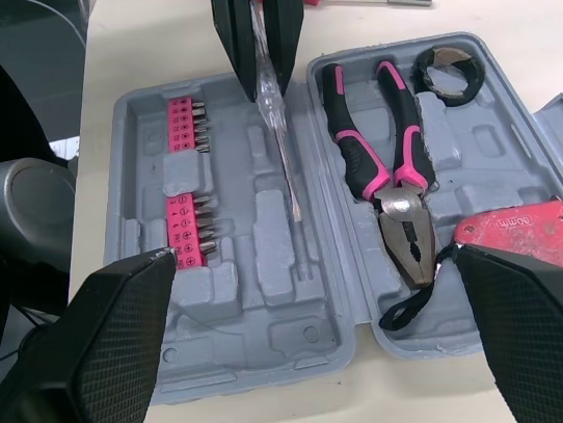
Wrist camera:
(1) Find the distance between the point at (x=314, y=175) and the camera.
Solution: around 223 millimetres
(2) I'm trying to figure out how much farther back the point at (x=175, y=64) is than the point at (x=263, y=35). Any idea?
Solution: around 104 millimetres
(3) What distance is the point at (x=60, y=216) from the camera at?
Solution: around 309 millimetres
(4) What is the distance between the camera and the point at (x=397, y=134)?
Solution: around 239 millimetres
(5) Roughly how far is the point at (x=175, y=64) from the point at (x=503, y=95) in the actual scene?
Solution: around 235 millimetres
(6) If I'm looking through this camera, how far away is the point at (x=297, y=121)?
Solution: around 244 millimetres
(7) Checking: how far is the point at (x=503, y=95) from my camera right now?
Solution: around 246 millimetres
